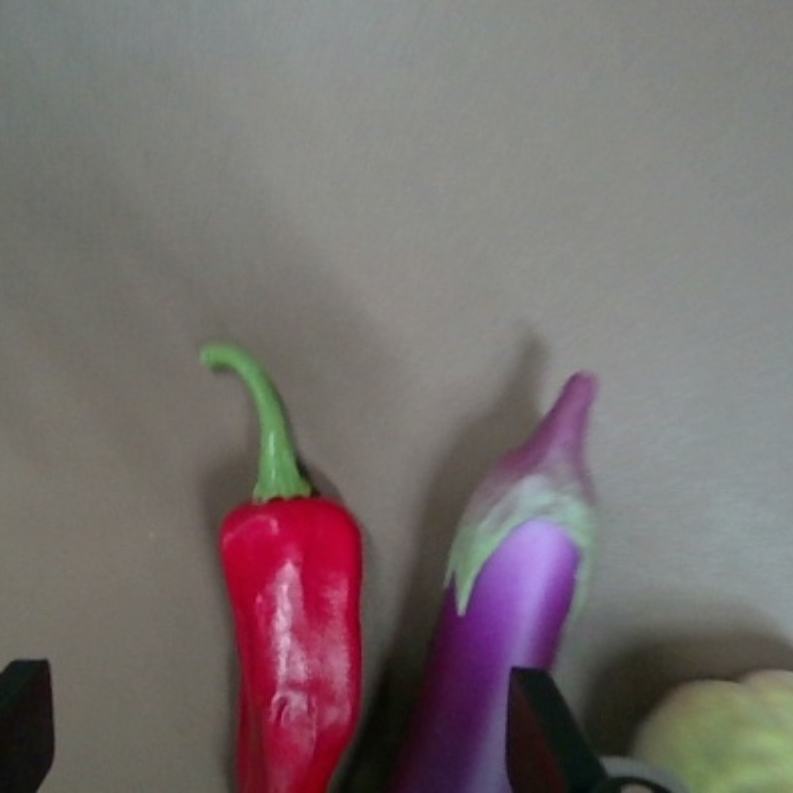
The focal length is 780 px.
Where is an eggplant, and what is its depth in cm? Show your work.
Position in the image: (504, 630)
Endpoints: (437, 622), (553, 659)
Span in the image = √((553 − 437)² + (659 − 622)²) = 122 px
Real span ≈ 3.3 cm
Distance = focal length × real span / span in the image = 780 × 3.3 / 122 = 21.1 cm
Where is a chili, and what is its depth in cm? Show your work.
Position in the image: (290, 650)
Endpoints: (233, 614), (361, 603)
Span in the image = √((361 − 233)² + (614 − 603)²) = 128 px
Real span ≈ 3.6 cm
Distance = focal length × real span / span in the image = 780 × 3.6 / 128 = 21.9 cm
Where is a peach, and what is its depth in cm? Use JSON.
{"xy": [784, 750], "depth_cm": 21.1}
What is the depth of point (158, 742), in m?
0.266
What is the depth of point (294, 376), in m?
0.235
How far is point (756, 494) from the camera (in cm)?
23.4
